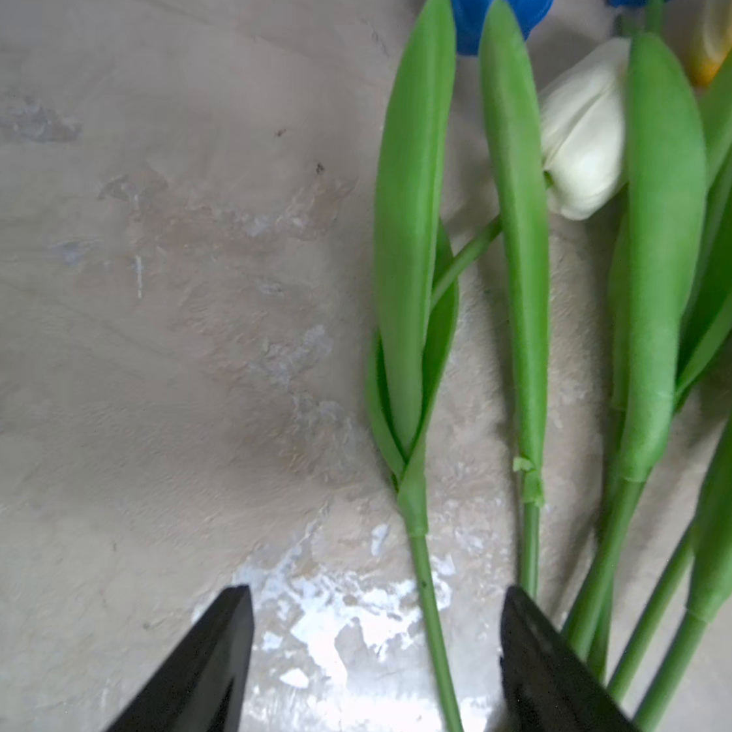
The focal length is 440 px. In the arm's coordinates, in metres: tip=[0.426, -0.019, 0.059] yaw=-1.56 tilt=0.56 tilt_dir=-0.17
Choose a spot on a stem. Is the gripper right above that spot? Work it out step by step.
Stem: pixel (659, 693)
Going straight down, the gripper lands at: (352, 547)
Offset right in the image ≈ 0.082 m
Offset up in the image ≈ -0.031 m
Image right, in the arm's axes = (cos(yaw), sin(yaw)) = (cos(-1.56), sin(-1.56)) = (0.011, -1.000)
Image up, in the arm's axes = (-sin(yaw), cos(yaw)) = (1.000, 0.011)
Move = offset right × image right + offset up × image up = 0.082 × (0.011, -1.000) + (-0.031) × (1.000, 0.011) = (-0.030, -0.082) m
Goal = tip + move = (0.426, -0.019) + (-0.030, -0.082) = (0.396, -0.101) m
Length of the move = √((-0.030)² + (-0.082)²) = 0.087 m
Lined up (within 0.02 m)? 0.087 ≥ 0.02, so no
